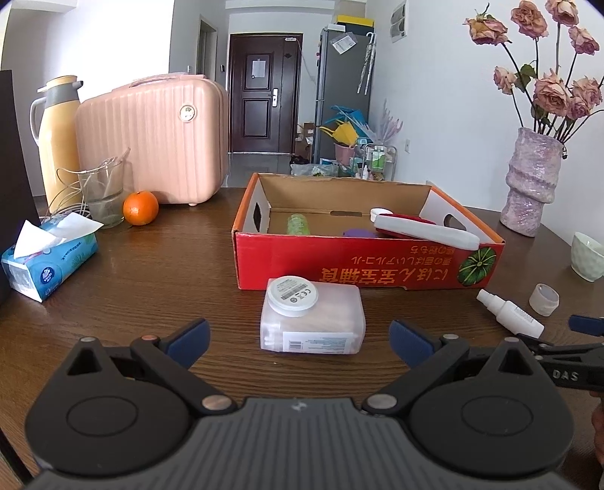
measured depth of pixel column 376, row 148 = 72.6in
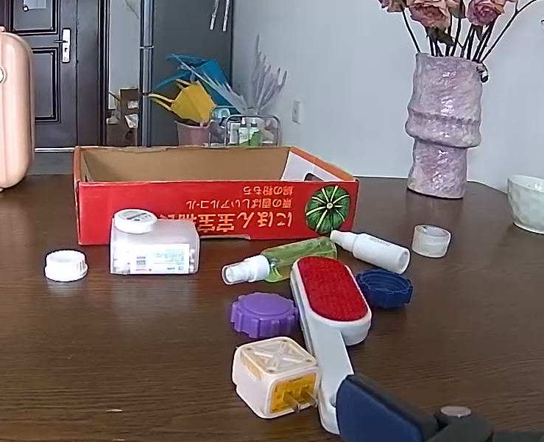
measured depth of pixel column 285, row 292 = 20.1in
